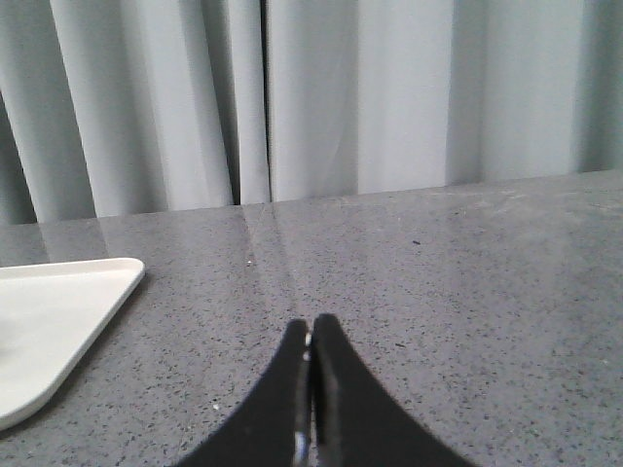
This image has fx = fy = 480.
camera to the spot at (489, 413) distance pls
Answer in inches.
It's 9.5 inches away.
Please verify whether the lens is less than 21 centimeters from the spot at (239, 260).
no
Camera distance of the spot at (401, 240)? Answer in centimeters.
Approximately 47.4 centimeters.
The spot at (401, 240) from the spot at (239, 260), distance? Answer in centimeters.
The distance is about 16.0 centimeters.
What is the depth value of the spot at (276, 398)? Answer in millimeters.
Close to 78 millimeters.
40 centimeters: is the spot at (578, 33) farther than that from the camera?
yes
